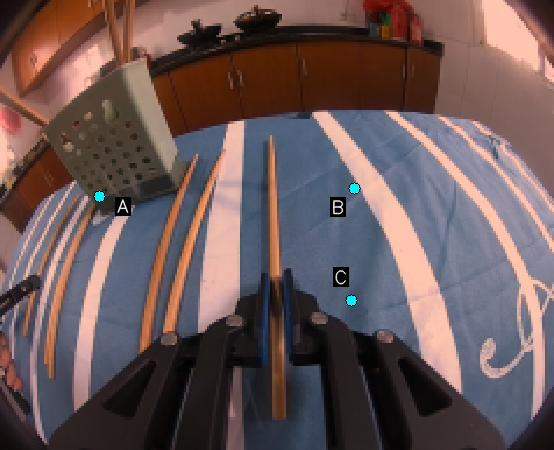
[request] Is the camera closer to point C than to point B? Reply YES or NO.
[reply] YES.
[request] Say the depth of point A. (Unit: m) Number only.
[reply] 0.187
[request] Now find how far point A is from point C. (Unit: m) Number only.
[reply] 0.276
